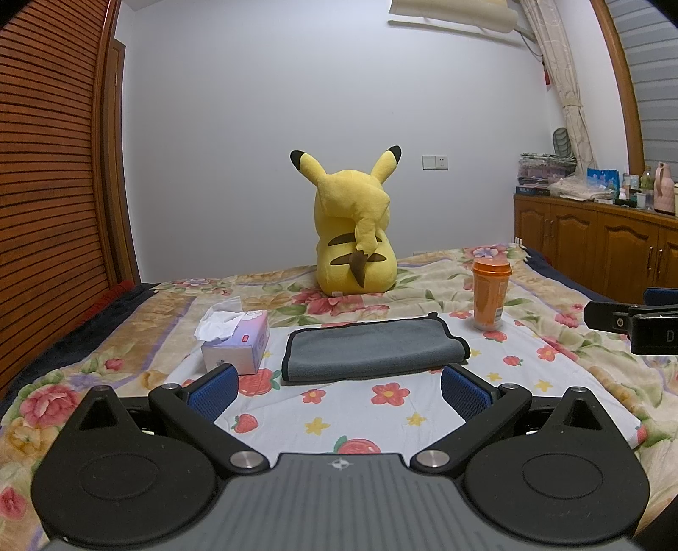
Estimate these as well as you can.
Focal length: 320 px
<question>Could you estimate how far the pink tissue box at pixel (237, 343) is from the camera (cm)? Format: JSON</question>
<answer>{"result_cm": 48.0}</answer>
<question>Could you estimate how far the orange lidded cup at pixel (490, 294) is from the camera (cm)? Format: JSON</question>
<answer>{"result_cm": 55.6}</answer>
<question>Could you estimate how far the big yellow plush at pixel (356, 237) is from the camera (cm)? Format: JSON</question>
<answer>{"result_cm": 82.3}</answer>
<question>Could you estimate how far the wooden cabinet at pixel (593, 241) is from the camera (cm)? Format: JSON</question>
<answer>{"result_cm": 118.7}</answer>
